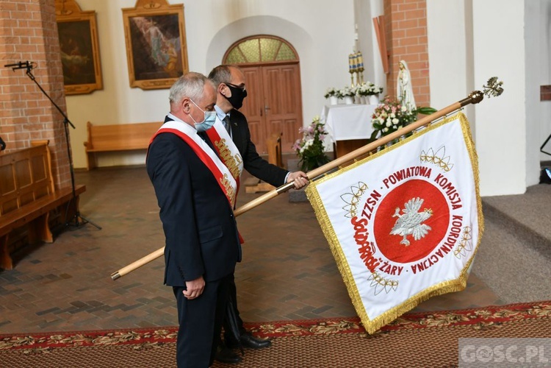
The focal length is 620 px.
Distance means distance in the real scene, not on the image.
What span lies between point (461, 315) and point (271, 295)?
1565 millimetres

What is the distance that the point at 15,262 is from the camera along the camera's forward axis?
6812 millimetres

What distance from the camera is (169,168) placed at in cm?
300

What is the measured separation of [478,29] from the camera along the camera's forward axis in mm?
7484

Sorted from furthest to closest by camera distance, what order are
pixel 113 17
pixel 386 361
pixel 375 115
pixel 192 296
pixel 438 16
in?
pixel 113 17 > pixel 438 16 > pixel 375 115 > pixel 386 361 > pixel 192 296

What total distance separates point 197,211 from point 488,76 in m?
5.49

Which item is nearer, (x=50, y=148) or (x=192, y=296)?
(x=192, y=296)

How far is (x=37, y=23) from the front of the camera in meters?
8.09

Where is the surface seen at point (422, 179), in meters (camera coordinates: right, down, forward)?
(0.96, -0.03, 4.06)

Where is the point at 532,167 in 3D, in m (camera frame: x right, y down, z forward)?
(3.29, -0.21, 7.96)

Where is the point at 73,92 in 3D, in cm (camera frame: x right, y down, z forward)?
(-487, -220, 1494)

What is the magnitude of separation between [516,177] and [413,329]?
13.6ft

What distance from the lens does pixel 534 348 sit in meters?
3.72

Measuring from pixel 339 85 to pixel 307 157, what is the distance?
5583mm

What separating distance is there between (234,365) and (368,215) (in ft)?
4.10

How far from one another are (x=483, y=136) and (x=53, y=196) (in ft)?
17.9

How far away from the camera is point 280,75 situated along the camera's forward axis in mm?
15797

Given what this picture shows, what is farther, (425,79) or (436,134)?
(425,79)

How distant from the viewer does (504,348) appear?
375 centimetres

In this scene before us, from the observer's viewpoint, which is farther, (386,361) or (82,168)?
(82,168)

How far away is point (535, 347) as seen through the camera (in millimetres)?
3729

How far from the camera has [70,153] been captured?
8.34m

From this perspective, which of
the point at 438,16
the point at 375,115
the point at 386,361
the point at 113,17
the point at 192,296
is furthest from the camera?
the point at 113,17
